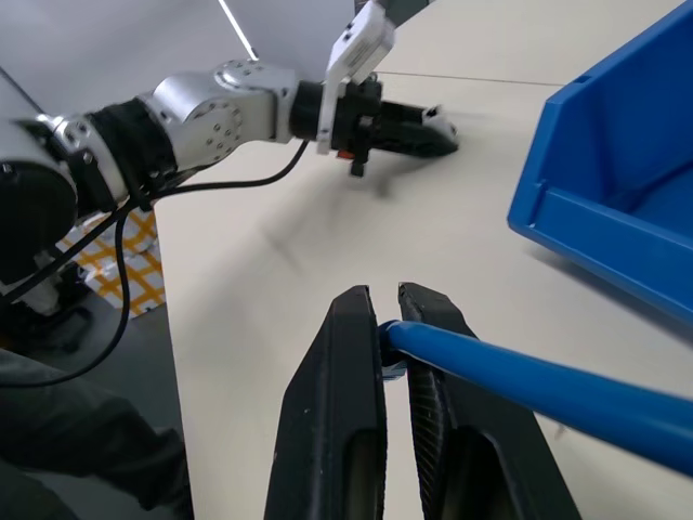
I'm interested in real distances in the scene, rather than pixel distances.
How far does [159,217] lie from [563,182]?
53.3 cm

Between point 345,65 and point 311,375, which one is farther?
point 345,65

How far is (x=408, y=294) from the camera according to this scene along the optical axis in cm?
8.9

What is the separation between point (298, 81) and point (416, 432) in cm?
32.0

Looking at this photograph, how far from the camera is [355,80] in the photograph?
1.039 ft

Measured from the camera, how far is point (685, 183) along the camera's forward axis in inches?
8.71

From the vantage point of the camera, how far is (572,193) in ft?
0.619

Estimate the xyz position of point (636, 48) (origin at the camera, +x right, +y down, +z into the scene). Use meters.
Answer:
(0.134, -0.096, 0.190)

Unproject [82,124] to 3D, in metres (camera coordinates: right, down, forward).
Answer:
(-0.166, -0.088, 0.270)

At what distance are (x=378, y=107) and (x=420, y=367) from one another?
0.935 feet

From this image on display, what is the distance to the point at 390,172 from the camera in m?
0.379

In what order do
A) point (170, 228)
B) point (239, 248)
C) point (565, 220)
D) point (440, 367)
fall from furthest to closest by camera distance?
point (170, 228) → point (239, 248) → point (565, 220) → point (440, 367)

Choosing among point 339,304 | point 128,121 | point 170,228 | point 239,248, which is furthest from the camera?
point 170,228

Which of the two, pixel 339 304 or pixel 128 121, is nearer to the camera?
pixel 339 304

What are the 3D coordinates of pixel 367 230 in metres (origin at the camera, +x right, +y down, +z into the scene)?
(0.021, -0.024, 0.335)

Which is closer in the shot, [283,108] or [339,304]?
[339,304]

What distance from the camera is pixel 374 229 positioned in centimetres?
33.0

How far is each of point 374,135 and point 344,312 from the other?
280mm

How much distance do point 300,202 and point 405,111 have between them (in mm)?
138

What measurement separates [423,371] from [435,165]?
30.4cm

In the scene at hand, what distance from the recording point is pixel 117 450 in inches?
32.82

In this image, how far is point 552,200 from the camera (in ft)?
0.641

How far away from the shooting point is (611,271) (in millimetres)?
169
